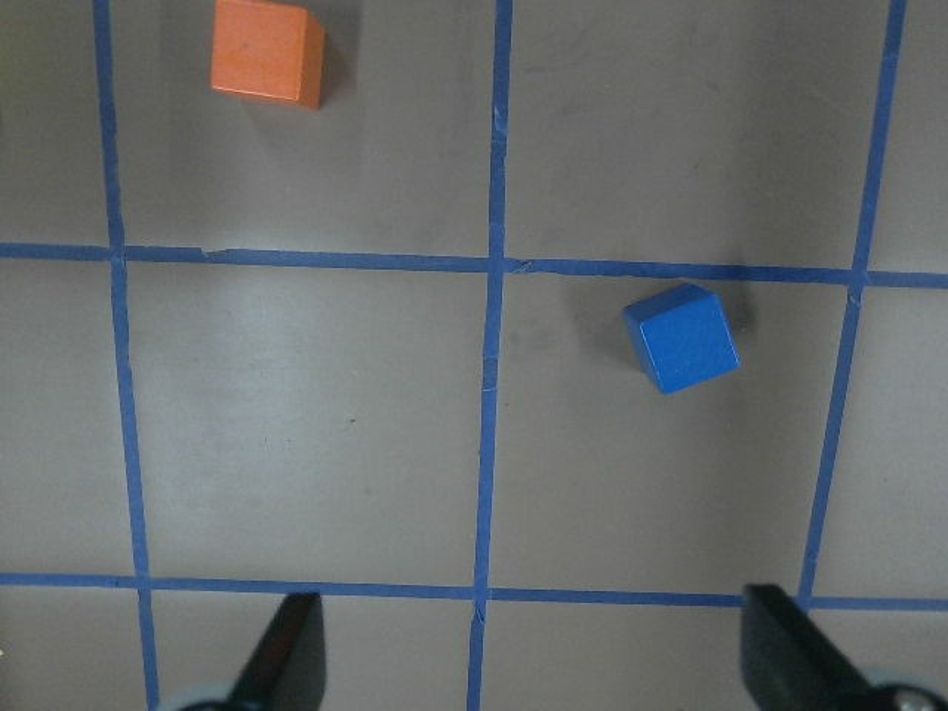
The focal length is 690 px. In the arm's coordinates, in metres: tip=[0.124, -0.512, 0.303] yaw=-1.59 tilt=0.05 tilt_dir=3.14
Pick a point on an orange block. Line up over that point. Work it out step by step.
Orange block: pixel (268, 43)
Spot straight below the gripper: (495, 366)
Gap right in the picture ≈ -0.121 m
Gap up in the picture ≈ 0.191 m
Picture right, in the arm's axes = (cos(yaw), sin(yaw)) = (cos(-1.59), sin(-1.59)) = (-0.019, -1.000)
Picture up, in the arm's axes = (-sin(yaw), cos(yaw)) = (1.000, -0.019)
Move = gap right · picture right + gap up · picture up = -0.121 · (-0.019, -1.000) + 0.191 · (1.000, -0.019) = (0.193, 0.117) m
Target = tip + move = (0.124, -0.512) + (0.193, 0.117) = (0.317, -0.395) m
Length of the move = √(0.193² + 0.117²) = 0.226 m
Lined up already (within 0.02 m)? 0.226 ≥ 0.02, so no
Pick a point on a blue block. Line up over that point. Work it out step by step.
Blue block: pixel (679, 332)
Spot straight below the gripper: (495, 366)
Gap right in the picture ≈ 0.107 m
Gap up in the picture ≈ 0.028 m
Picture right, in the arm's axes = (cos(yaw), sin(yaw)) = (cos(-1.59), sin(-1.59)) = (-0.019, -1.000)
Picture up, in the arm's axes = (-sin(yaw), cos(yaw)) = (1.000, -0.019)
Move = gap right · picture right + gap up · picture up = 0.107 · (-0.019, -1.000) + 0.028 · (1.000, -0.019) = (0.026, -0.108) m
Target = tip + move = (0.124, -0.512) + (0.026, -0.108) = (0.150, -0.620) m
Length of the move = √(0.026² + (-0.108)²) = 0.111 m
Lined up already (within 0.02 m)? 0.111 ≥ 0.02, so no
